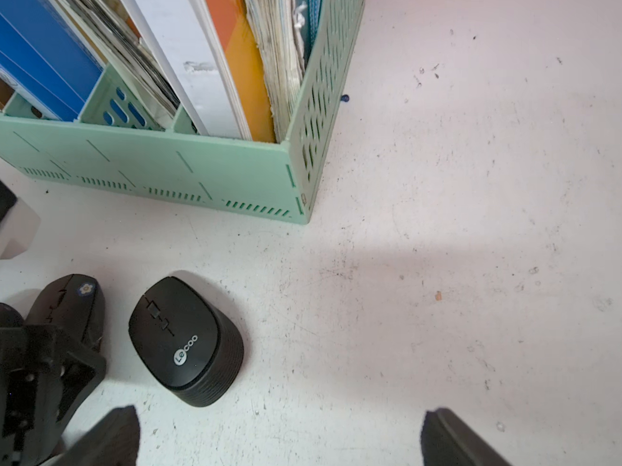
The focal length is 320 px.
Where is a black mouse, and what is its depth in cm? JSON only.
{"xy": [186, 340], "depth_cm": 21.5}
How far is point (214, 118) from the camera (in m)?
0.219
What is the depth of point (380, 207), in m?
0.255
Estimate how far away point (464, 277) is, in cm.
22.2
